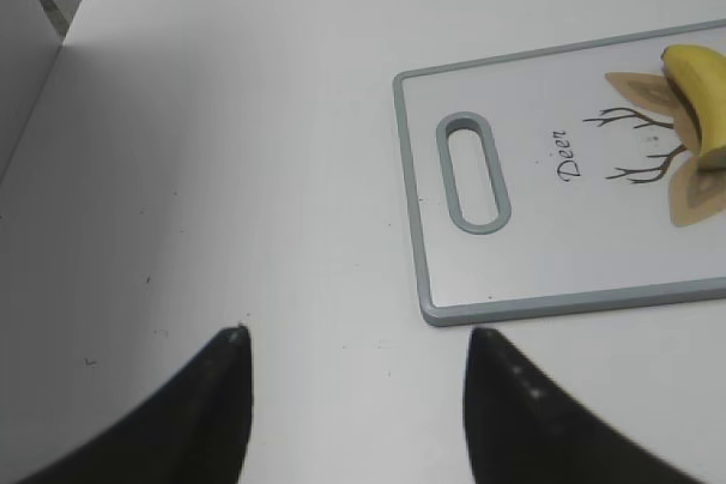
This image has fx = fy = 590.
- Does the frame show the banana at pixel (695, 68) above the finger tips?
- yes
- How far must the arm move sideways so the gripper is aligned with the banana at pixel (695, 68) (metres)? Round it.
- right: 0.23 m
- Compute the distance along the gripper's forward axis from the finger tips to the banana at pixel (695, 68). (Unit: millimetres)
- 308 mm
